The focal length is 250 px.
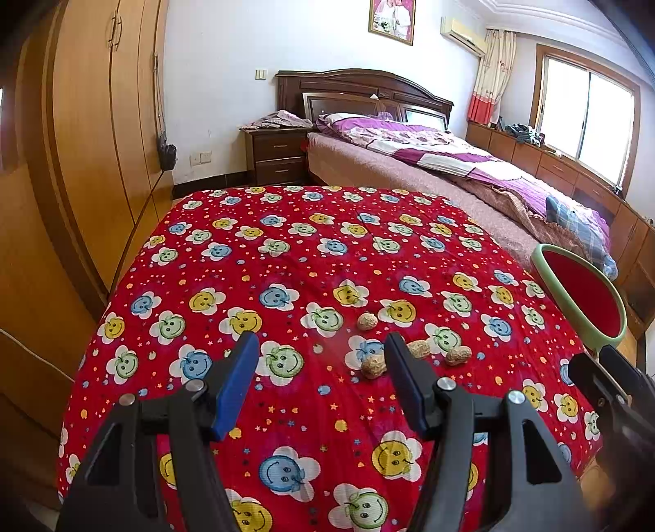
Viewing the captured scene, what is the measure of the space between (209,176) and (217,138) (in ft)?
1.057

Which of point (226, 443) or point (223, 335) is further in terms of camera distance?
point (223, 335)

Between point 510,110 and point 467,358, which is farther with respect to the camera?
point 510,110

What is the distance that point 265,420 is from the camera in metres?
0.147

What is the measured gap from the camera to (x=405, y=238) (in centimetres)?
34.6

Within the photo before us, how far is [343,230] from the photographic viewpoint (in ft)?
1.161

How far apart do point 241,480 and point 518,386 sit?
9.28 inches

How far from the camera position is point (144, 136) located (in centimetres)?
87.7

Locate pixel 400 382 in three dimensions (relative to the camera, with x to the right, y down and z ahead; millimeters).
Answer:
(30, 44, 89)

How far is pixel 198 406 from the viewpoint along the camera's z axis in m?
0.065

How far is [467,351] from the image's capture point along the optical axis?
18.1 cm

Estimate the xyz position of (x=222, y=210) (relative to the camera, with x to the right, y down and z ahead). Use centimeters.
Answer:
(-17.0, -10.0, 38.6)

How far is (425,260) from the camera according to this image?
1.003 ft

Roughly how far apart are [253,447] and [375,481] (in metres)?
0.082

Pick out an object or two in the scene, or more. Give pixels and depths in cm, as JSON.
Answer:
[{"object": "red tablecloth", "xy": [287, 254], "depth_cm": 29.5}]

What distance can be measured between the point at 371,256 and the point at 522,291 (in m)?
0.215

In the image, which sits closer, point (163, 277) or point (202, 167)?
point (163, 277)

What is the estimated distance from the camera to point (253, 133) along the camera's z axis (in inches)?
59.00
